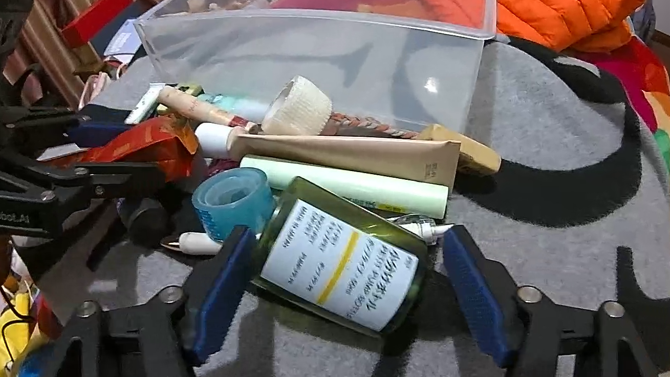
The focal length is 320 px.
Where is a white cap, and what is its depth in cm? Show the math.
Location: (213, 136)
Endpoints: (209, 157), (214, 123)
Size in the image = √((214 − 209)² + (157 − 123)²) = 34 px
Real size ≈ 1.9 cm
Distance = focal length × real size / size in the image = 320 × 1.9 / 34 = 17.9 cm
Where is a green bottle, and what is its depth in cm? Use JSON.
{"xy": [335, 258], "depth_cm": 9.1}
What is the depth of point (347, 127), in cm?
18.3
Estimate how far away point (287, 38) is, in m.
0.16
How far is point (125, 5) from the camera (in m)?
0.86
